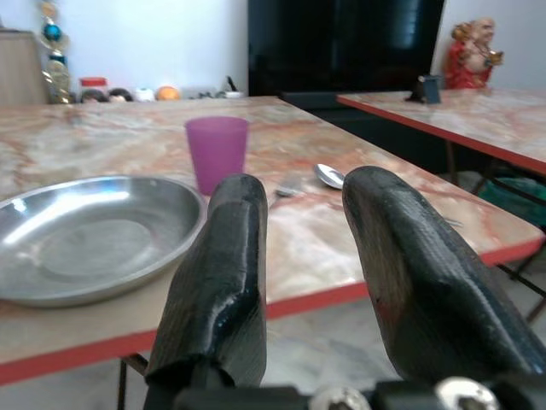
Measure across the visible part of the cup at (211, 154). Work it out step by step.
Actual size: about 6.1 cm
Edge pixels: (192, 158), (245, 149)
Size in pixels = sqrt((245 - 192)^2 + (158 - 149)^2) = 54 px
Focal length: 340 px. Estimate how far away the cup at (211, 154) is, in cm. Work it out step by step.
Distance from the camera = focal length * actual size / size in pixels = 340 * 6.1 / 54 = 38.4 cm
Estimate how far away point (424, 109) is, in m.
1.029
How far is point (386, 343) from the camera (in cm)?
7.7
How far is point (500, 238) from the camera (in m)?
0.336
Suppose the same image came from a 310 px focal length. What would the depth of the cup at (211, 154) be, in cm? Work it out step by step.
Distance from the camera = focal length * actual size / size in pixels = 310 * 6.1 / 54 = 35.0 cm
